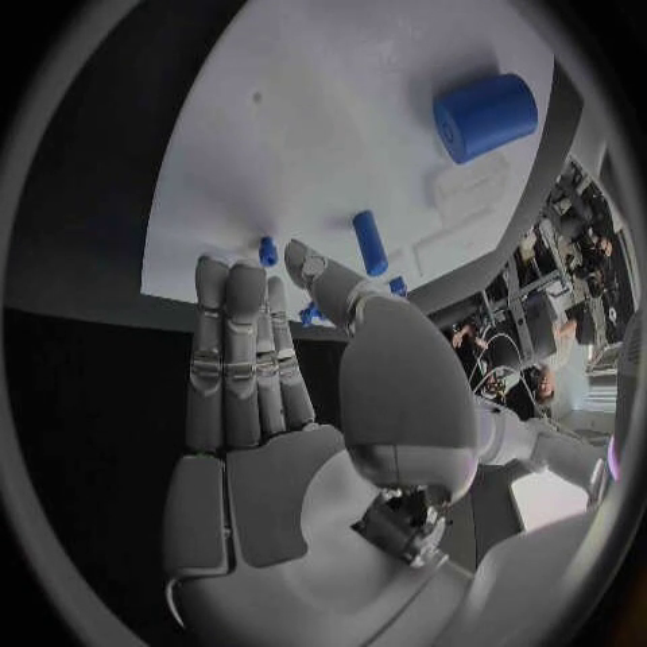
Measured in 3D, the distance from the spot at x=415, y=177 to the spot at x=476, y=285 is 0.54 m.
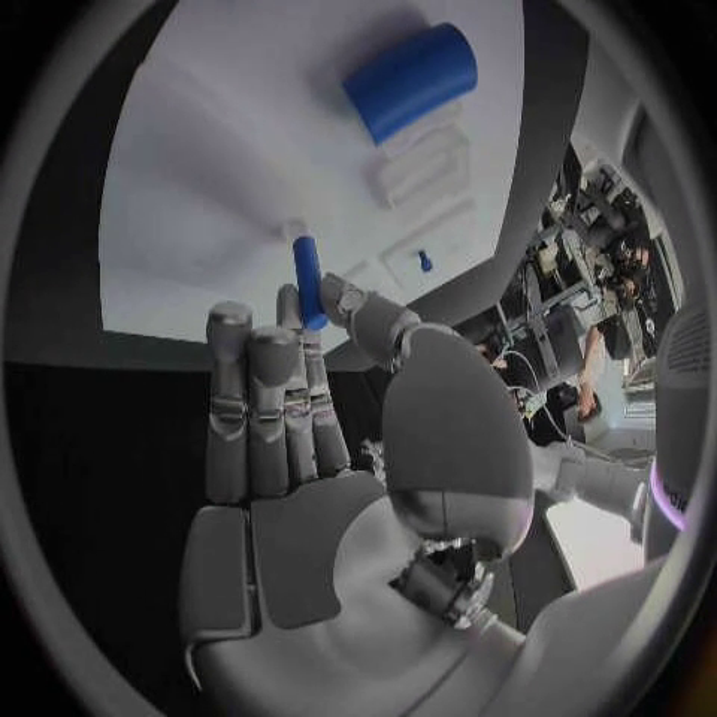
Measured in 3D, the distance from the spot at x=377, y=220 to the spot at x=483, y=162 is 0.11 m.
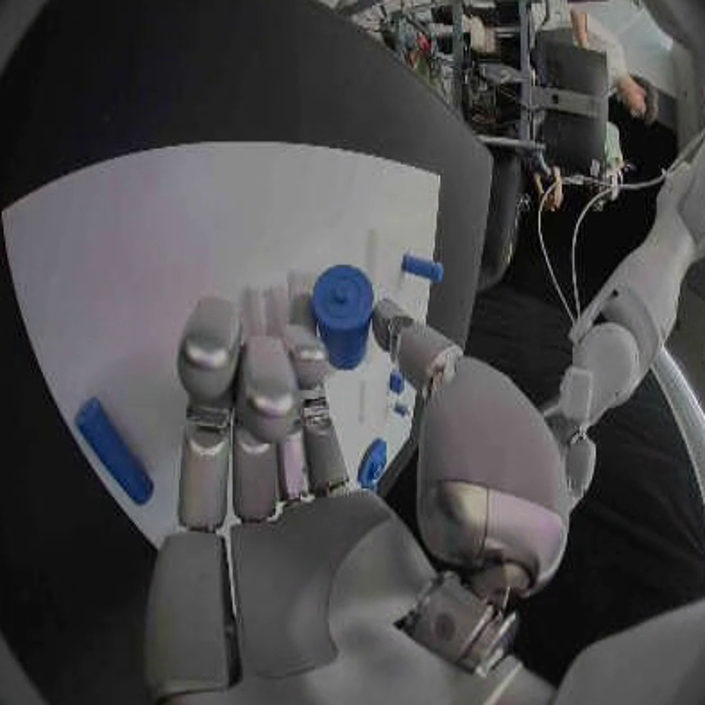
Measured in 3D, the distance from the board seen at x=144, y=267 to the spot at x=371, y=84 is 0.19 m.
